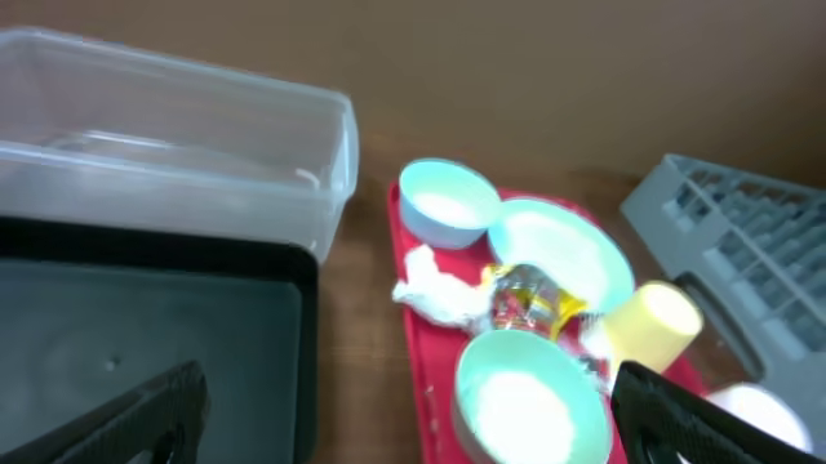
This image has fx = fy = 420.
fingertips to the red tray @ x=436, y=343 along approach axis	0.217 meters.
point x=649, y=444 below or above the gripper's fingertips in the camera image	Below.
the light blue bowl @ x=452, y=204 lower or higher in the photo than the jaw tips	Higher.
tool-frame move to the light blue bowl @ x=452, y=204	0.044 meters right, 0.110 meters down, 0.377 meters forward.
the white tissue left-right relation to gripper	Right.
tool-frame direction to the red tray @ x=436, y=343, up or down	Down.
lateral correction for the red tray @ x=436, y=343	Right.
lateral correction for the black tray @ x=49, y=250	Left.
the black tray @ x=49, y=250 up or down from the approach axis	Down.
